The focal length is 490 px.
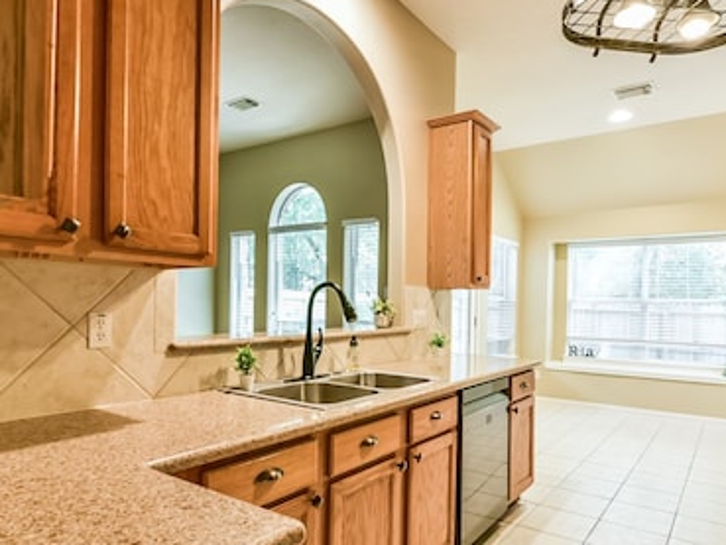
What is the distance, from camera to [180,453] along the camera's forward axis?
118cm

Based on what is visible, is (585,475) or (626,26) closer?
(626,26)

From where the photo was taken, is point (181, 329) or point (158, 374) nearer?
point (158, 374)

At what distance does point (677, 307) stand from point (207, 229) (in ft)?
19.6

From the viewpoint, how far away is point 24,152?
0.68 meters

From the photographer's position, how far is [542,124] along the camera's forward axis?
5152mm

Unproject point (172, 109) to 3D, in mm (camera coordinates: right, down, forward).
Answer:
(-555, -475, 1537)

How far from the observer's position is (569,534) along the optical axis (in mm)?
2623

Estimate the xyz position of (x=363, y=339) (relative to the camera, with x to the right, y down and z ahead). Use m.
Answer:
(0.01, 0.39, 2.79)

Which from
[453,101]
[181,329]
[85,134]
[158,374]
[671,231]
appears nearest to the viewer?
[85,134]

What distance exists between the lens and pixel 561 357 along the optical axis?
644 centimetres

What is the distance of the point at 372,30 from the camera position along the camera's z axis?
3007 mm

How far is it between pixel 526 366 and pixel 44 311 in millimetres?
2368

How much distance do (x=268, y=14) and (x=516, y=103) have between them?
2381 millimetres

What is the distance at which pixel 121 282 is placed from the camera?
173 cm

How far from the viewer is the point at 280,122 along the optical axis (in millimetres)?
5423

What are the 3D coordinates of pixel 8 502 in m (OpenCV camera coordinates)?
(-0.63, 0.41, 0.90)

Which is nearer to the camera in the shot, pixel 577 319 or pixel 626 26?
pixel 626 26

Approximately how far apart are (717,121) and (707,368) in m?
2.78

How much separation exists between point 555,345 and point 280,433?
586 cm

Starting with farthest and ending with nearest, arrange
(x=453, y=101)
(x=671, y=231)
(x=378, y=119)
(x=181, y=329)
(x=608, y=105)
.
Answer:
1. (x=181, y=329)
2. (x=671, y=231)
3. (x=608, y=105)
4. (x=453, y=101)
5. (x=378, y=119)

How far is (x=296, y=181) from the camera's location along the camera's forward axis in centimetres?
580

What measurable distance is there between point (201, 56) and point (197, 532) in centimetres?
139
